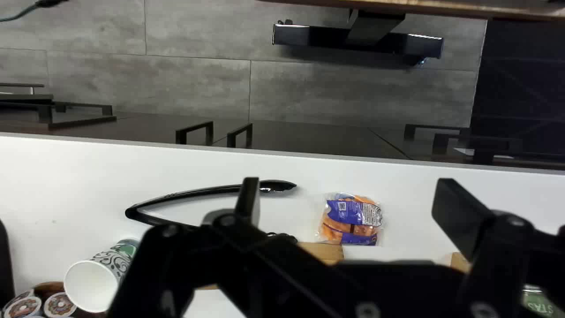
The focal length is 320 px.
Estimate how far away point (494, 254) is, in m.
0.09
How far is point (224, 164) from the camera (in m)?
0.56
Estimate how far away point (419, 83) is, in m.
1.77
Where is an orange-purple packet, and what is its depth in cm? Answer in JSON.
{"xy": [352, 220], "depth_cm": 54.3}
